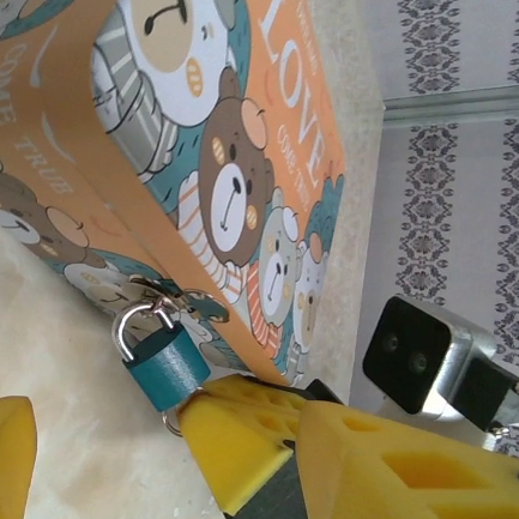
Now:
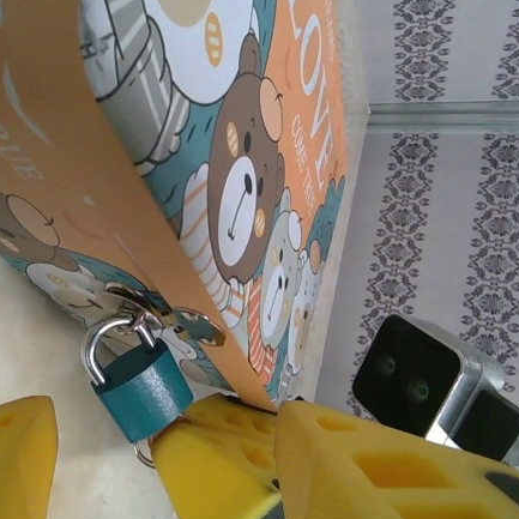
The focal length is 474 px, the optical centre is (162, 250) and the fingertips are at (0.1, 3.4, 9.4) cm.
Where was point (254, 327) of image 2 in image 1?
[255, 305]
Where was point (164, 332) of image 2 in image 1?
[182, 316]
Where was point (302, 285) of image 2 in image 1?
[304, 273]
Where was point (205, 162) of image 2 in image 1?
[195, 170]
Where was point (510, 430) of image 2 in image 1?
[498, 391]
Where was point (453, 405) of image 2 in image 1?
[448, 372]
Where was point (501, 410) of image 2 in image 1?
[491, 374]
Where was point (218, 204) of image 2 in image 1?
[209, 202]
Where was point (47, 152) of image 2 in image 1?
[75, 172]
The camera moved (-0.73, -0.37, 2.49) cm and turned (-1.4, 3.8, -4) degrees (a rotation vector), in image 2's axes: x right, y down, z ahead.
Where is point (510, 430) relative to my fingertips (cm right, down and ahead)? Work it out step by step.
Match in image 1: (498, 391)
Lens distortion: small
Corrected for the turn = (498, 391) rotated by (1.4, -3.8, 4) degrees = (441, 394)
Disparity in x = 441 - 510 = -69 px
Pixels from centre = 441 - 162 = 279 px
Depth = (focal length * move right - pixels from centre * move ahead) / disparity = (474 * (-0.73) - 279 * 2.49) / (-69) = (-346.02 - 694.71) / (-69) = -1040.73 / (-69) = 15.1 cm
Right of the camera ≈ 11.3 cm
Down from the camera ≈ 5.8 cm
From the fingertips = (right, down, depth) - fingertips = (11.3, 5.8, 15.1) - (0.1, 3.4, 9.4) = (11.2, 2.4, 5.7) cm
Between the fingers? no
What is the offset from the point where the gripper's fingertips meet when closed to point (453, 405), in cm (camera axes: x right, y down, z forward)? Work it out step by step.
Match in image 1: (448, 372)
Lens distortion: small
Corrected for the turn = (448, 372) rotated by (1.4, -3.8, 4) degrees = (397, 373)
Disparity in x = 397 - 453 = -56 px
Pixels from centre = 397 - 162 = 235 px
Depth = (focal length * move right - pixels from centre * move ahead) / disparity = (474 * (-0.73) - 235 * 2.49) / (-56) = (-346.02 - 585.15) / (-56) = -931.17 / (-56) = 16.6 cm
Right of the camera ≈ 10.4 cm
Down from the camera ≈ 5.5 cm
From the fingertips = (right, down, depth) - fingertips = (10.4, 5.5, 16.6) - (0.1, 3.4, 9.4) = (10.3, 2.1, 7.2) cm
Between the fingers? no
